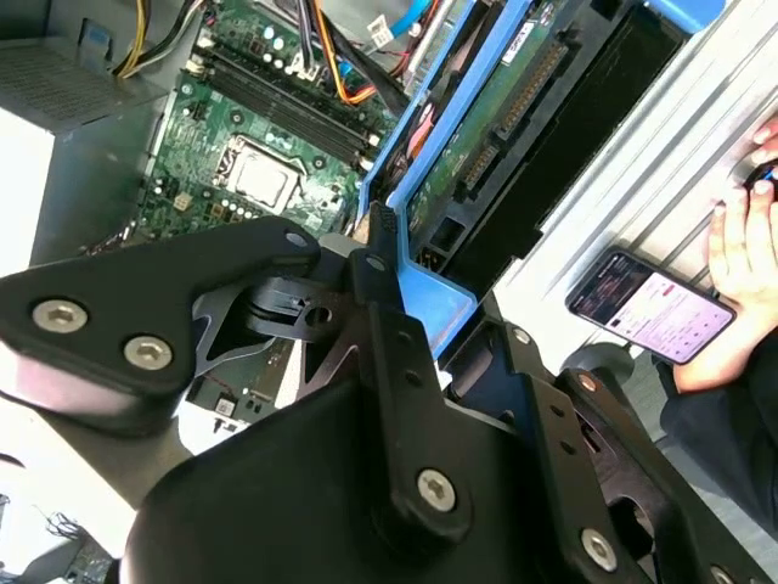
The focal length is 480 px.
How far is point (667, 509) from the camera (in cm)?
8.9
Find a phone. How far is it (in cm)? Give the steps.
Location: (625, 295)
Opposite edges: (632, 342), (668, 275)
Size in pixels = √((668 - 632)² + (342 - 275)²) = 76 px
Real size ≈ 8.0 cm
Distance = focal length × real size / size in pixels = 480 × 8.0 / 76 = 50.5 cm
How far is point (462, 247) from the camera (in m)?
0.133
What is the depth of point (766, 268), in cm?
40.8
